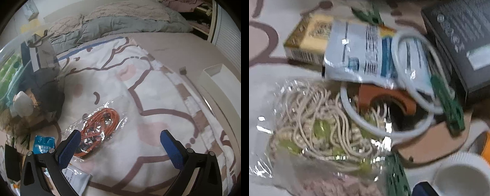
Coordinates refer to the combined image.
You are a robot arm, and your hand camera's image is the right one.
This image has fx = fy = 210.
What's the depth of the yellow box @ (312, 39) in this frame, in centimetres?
18.1 cm
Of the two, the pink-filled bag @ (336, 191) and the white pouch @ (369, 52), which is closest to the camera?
the pink-filled bag
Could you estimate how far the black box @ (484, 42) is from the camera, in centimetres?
15.6 cm
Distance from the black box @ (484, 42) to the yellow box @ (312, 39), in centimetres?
15.3 cm
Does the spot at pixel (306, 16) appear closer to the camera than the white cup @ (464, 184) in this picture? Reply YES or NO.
NO
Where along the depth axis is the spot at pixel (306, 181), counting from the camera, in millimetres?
126 mm
